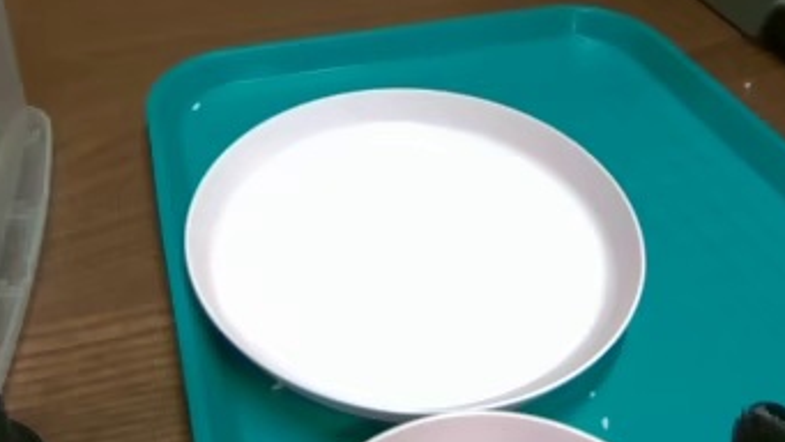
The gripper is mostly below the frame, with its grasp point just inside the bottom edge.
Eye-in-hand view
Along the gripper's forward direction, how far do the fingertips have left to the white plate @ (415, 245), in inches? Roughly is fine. Around 8 in forward.
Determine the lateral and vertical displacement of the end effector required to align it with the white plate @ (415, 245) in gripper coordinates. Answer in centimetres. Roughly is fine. You'd move 2 cm right and 10 cm down.
